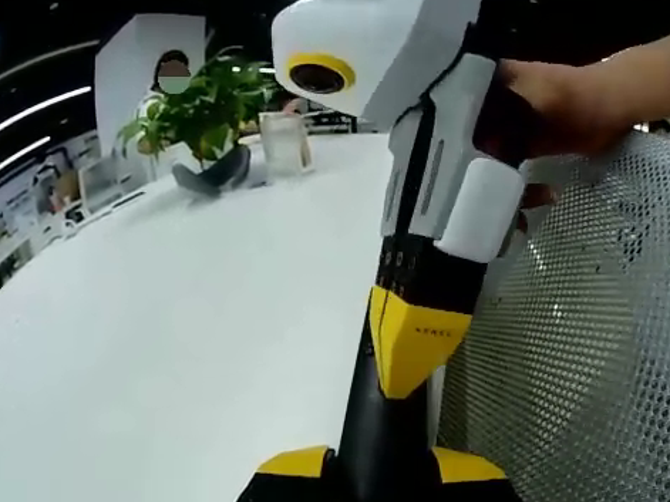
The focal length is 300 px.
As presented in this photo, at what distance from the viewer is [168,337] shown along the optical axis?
0.204 meters

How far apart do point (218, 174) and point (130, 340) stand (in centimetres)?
46.5

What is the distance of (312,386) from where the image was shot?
0.154m

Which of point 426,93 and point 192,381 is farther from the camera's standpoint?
point 192,381

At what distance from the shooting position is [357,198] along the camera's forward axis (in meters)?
0.445

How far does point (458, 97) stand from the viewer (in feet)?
0.258

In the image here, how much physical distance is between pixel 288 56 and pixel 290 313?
16.9cm

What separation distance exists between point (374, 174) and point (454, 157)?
52.7 centimetres

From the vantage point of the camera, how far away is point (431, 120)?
11.2 cm

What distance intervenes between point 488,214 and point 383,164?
24.87 inches

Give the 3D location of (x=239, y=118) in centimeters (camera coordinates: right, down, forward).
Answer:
(-21.6, -29.3, 59.5)

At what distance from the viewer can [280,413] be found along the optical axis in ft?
0.457

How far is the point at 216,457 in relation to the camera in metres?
0.116

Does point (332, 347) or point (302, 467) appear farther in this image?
point (332, 347)

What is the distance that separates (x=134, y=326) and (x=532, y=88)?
32.1cm

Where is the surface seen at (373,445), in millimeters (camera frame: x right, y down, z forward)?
(13, 75, 98)

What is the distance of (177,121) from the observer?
1.787 ft

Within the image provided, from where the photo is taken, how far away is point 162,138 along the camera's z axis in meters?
0.559

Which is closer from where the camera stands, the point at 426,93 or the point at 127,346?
the point at 426,93

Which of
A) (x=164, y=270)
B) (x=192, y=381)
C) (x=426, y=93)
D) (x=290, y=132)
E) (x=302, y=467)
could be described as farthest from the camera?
(x=290, y=132)

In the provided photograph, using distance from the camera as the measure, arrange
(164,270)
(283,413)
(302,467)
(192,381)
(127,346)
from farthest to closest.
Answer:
1. (164,270)
2. (127,346)
3. (192,381)
4. (283,413)
5. (302,467)

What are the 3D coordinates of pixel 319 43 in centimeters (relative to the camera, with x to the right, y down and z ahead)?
(-0.9, -7.5, 9.0)

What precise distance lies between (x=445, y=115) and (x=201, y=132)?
62.2cm
